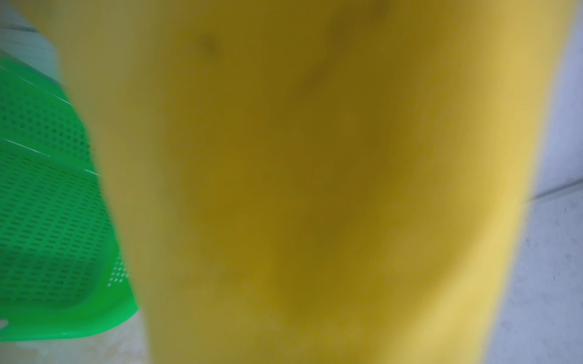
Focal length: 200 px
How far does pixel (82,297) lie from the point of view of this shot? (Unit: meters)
Close to 0.266 m.
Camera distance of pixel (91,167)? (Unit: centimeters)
Pixel (91,167) sits about 32.9 cm away.
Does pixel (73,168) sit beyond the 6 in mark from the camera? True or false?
True
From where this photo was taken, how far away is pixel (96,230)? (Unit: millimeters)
The camera is 307 mm from pixel (96,230).
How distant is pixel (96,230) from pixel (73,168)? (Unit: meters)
Close to 0.099 m.
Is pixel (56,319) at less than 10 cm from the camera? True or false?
False
